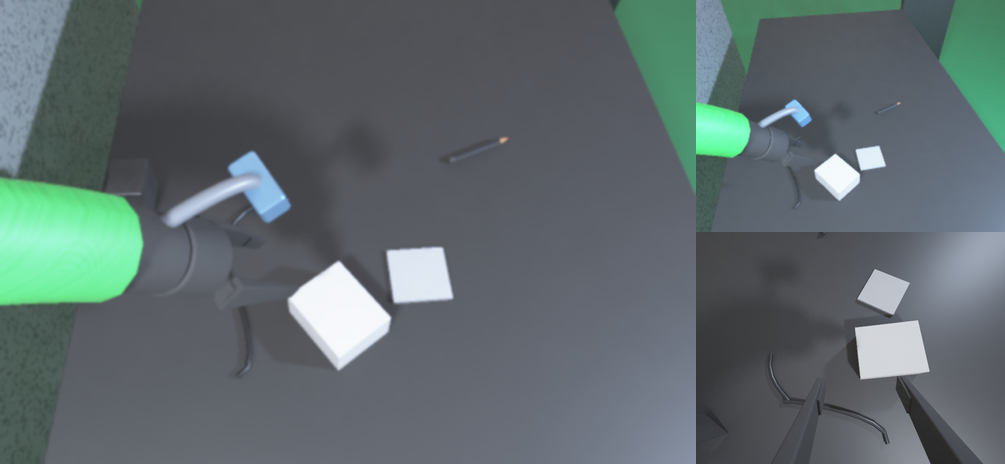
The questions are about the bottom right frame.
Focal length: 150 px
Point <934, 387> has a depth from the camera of 24.3 cm.
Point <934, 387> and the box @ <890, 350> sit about 10.2 cm from each other.
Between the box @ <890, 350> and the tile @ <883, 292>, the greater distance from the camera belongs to the tile.
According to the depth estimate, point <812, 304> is 29.6 cm from the camera.
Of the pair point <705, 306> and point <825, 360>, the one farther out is point <705, 306>.
